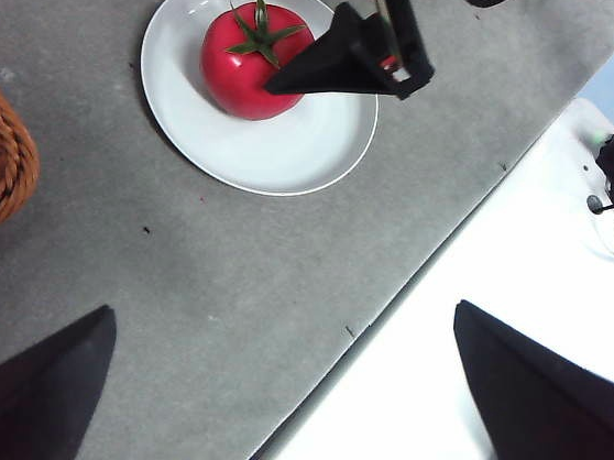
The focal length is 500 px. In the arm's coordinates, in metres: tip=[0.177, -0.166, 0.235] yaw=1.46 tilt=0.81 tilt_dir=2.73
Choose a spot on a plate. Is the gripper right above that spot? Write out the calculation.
Plate: pixel (256, 159)
Where the gripper would land: (188, 376)
Offset right in the image ≈ 0.038 m
Offset up in the image ≈ 0.153 m
Image right, in the arm's axes = (cos(yaw), sin(yaw)) = (cos(1.46), sin(1.46)) = (0.111, 0.994)
Image up, in the arm's axes = (-sin(yaw), cos(yaw)) = (-0.994, 0.111)
Move = offset right · image right + offset up · image up = 0.038 · (0.111, 0.994) + 0.153 · (-0.994, 0.111) = (-0.148, 0.055) m
New position = tip + move = (0.177, -0.166) + (-0.148, 0.055) = (0.029, -0.111) m
Distance to move = √((-0.148)² + 0.055²) = 0.158 m
Lined up (within 0.02 m)? 0.158 ≥ 0.02, so no
